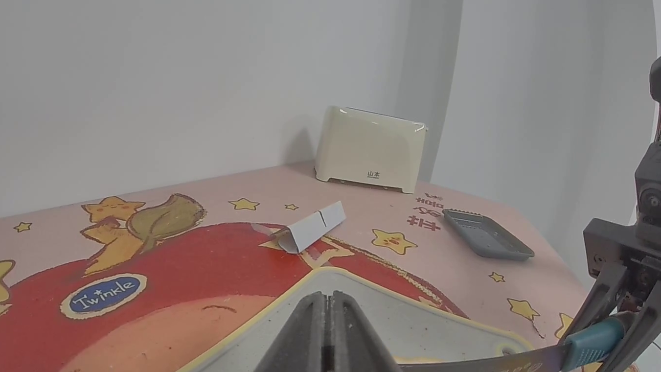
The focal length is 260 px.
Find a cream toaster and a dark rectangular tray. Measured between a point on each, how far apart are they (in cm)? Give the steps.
Cream toaster: pixel (371, 161), depth ≈ 54.3 cm
Dark rectangular tray: pixel (488, 233), depth ≈ 39.3 cm
Difference across the image ≈ 22.6 cm
Depth difference = 54.3 - 39.3 = 15.0 cm
Straight-line distance = √(difference across the image² + depth difference²) = √(22.6² + 15.0²) = 27.1 cm
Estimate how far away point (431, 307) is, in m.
0.199
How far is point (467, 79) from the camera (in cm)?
114.9
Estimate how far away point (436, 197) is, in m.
0.592
